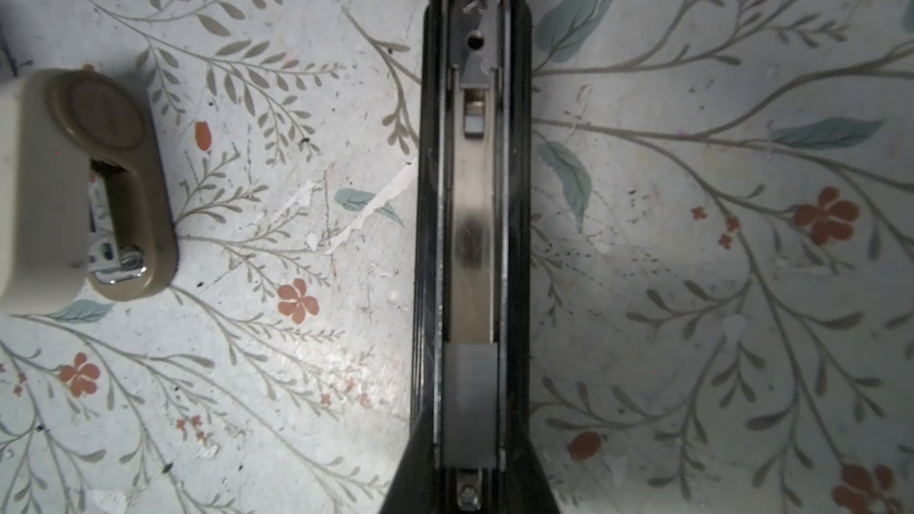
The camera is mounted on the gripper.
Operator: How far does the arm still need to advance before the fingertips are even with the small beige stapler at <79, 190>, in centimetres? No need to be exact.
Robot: 3
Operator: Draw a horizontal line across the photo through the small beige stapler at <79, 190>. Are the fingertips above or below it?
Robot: below
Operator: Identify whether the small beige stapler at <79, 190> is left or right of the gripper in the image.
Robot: left
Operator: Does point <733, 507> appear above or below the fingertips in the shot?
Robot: below
